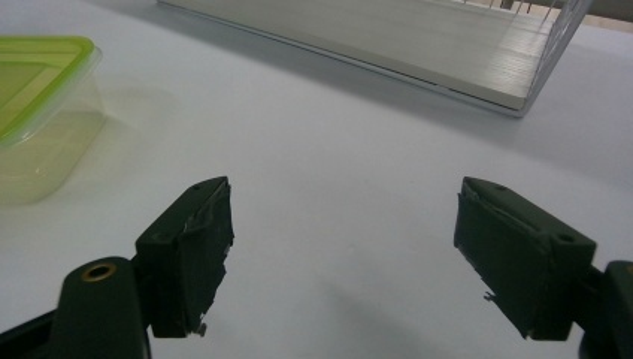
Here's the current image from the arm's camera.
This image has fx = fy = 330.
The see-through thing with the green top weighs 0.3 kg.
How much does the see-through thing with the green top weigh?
0.3 kg

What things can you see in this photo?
A green-lidded plastic container, a pale tray-like rack, black gripper fingers and a white surface

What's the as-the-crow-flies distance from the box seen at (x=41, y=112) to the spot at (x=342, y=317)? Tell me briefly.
Estimated: 17.6 cm.

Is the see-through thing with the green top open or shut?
It is shut, with its lid on.

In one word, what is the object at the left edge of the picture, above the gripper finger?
Container

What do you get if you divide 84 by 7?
Dividing 84 by 7 gives 12.

